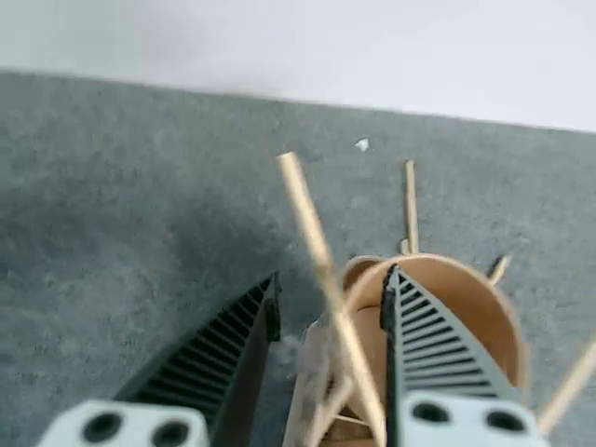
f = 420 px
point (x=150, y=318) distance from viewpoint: 32 cm
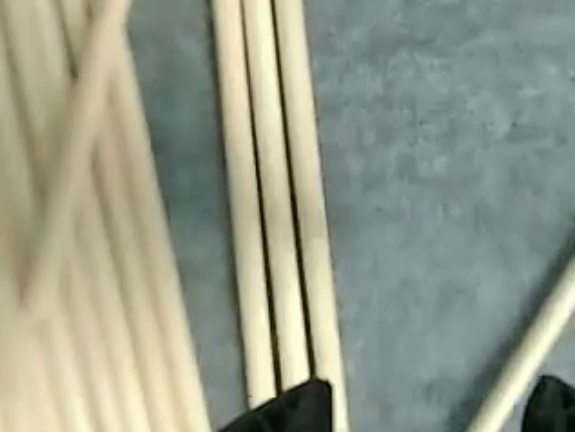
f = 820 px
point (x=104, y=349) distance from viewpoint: 17 cm
